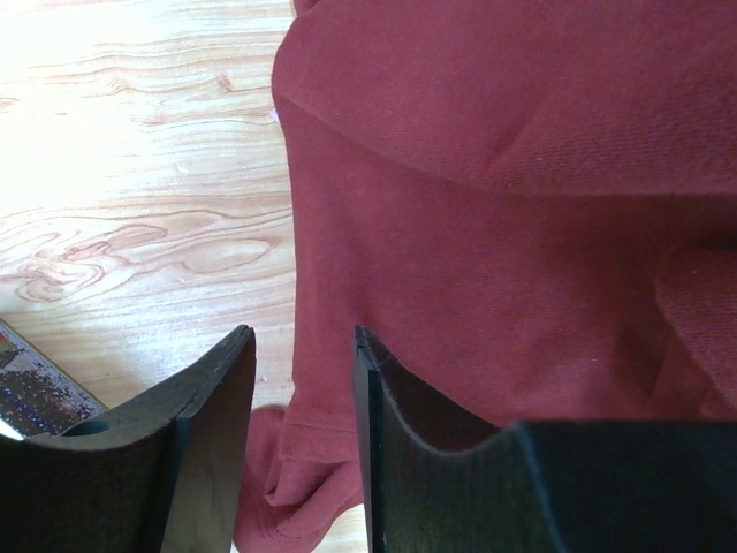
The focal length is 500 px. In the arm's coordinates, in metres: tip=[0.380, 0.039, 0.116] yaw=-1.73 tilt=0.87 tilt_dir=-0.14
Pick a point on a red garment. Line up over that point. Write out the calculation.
Red garment: pixel (552, 150)
Where the gripper would land: (312, 320)
Offset right in the picture: about 0.054 m
Offset up in the picture: about 0.044 m
Picture right, in the arm's axes = (cos(yaw), sin(yaw)) = (cos(-1.73), sin(-1.73)) = (-0.159, -0.987)
Picture up, in the arm's axes = (-sin(yaw), cos(yaw)) = (0.987, -0.159)
Move = offset right * picture right + offset up * picture up = 0.054 * (-0.159, -0.987) + 0.044 * (0.987, -0.159) = (0.035, -0.060) m
New position = tip + move = (0.380, 0.039) + (0.035, -0.060) = (0.415, -0.021) m
Length of the move = sqrt(0.035^2 + (-0.060)^2) = 0.069 m
Already lined up (within 0.02 m)? 0.069 >= 0.02, so no
